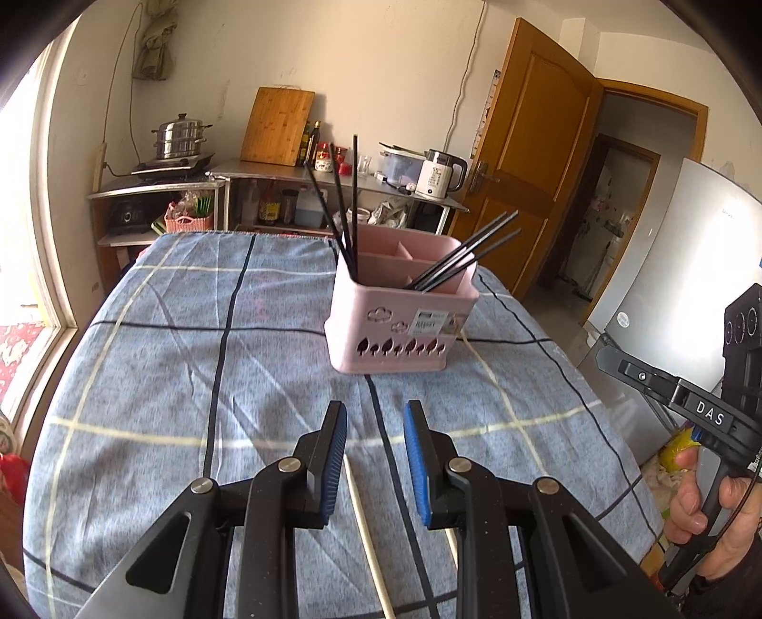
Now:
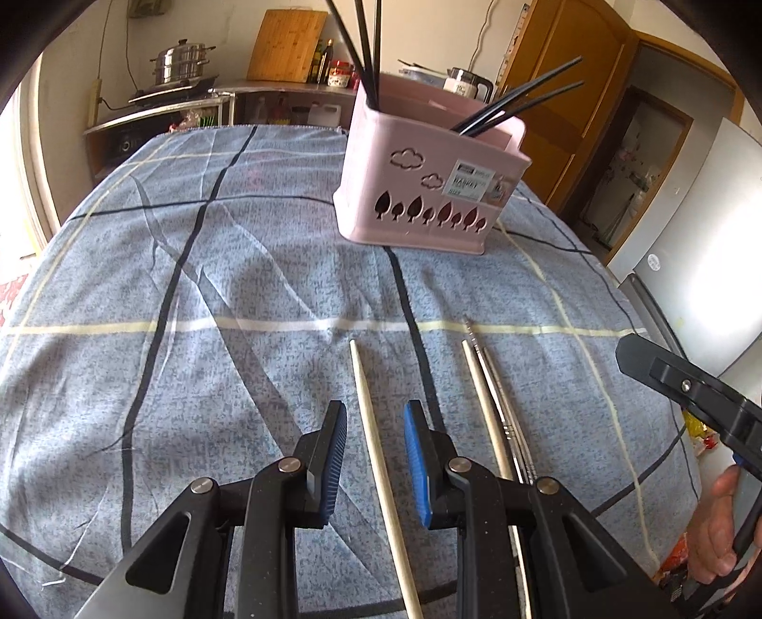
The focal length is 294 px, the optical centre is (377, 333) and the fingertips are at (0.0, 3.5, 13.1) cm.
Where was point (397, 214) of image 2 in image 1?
[374, 351]
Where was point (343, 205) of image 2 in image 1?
[333, 341]
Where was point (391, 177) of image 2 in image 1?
[368, 328]
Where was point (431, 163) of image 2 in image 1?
[397, 315]
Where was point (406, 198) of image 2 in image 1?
[380, 340]
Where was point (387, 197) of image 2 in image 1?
[366, 341]
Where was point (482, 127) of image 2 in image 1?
[437, 281]
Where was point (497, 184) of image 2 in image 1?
[451, 320]
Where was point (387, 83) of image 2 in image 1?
[365, 236]
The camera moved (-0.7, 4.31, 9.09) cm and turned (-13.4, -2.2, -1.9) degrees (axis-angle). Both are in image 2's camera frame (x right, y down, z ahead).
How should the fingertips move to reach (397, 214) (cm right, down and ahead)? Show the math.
In image 1: (374, 351)
Lens distortion: too large to triangulate
Depth ≈ 22.9 cm
Right of the camera ≈ 1.6 cm
Down from the camera ≈ -9.9 cm
Offset = (right, down, depth) − fingertips = (1.6, -9.9, 22.9) − (0.0, 3.5, 13.1) = (1.6, -13.4, 9.8) cm
If I closed now, would that point be between the fingertips? no
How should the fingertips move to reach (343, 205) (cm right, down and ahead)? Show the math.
In image 1: (333, 341)
Lens distortion: too large to triangulate
Depth ≈ 24.4 cm
Right of the camera ≈ -3.1 cm
Down from the camera ≈ -11.4 cm
Offset = (right, down, depth) − fingertips = (-3.1, -11.4, 24.4) − (0.0, 3.5, 13.1) = (-3.1, -14.9, 11.3) cm
If I closed now, would that point be between the fingertips? no
